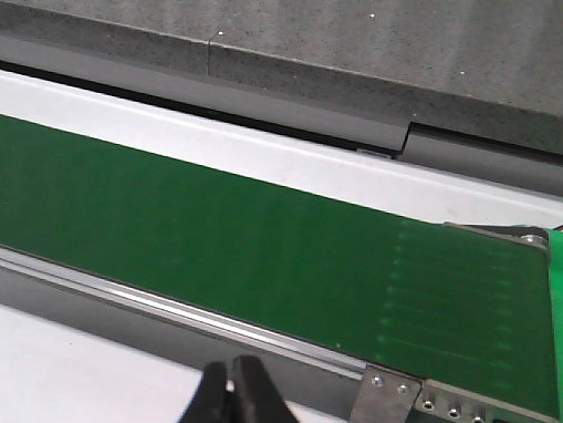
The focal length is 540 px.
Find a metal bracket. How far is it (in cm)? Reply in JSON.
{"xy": [387, 395], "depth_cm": 34.0}
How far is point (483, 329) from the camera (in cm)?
35.2
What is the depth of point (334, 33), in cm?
60.8
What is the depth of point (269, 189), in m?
0.445
